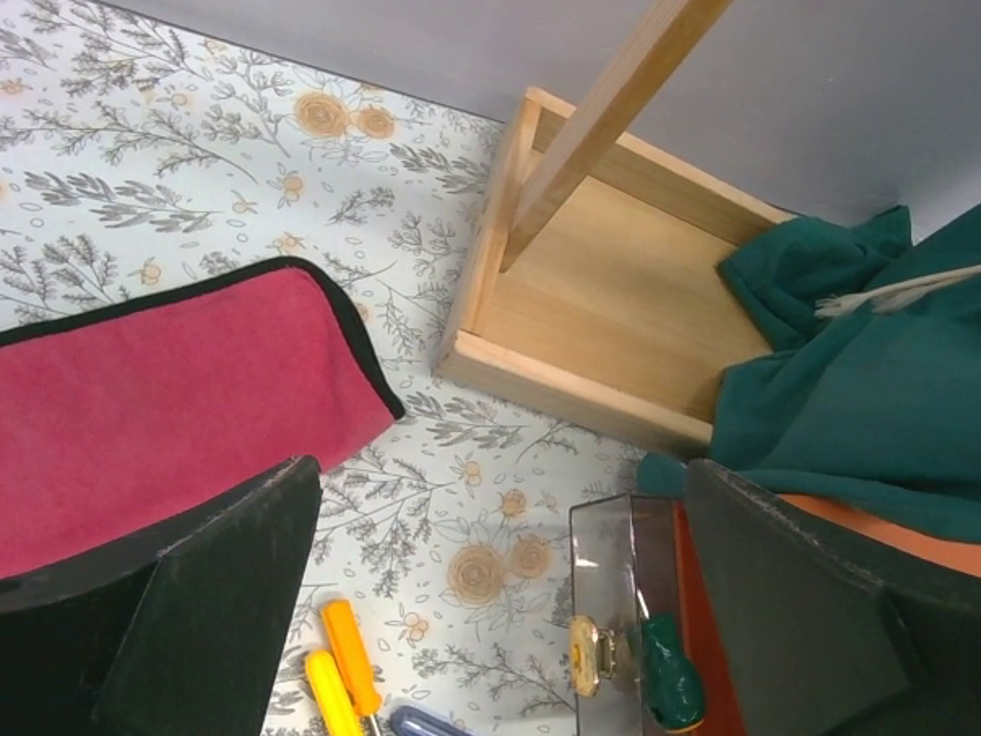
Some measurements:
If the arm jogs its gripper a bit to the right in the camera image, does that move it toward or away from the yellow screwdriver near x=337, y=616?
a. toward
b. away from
b
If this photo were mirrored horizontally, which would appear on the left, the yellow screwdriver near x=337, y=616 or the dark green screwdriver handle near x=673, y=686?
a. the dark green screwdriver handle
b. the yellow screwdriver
a
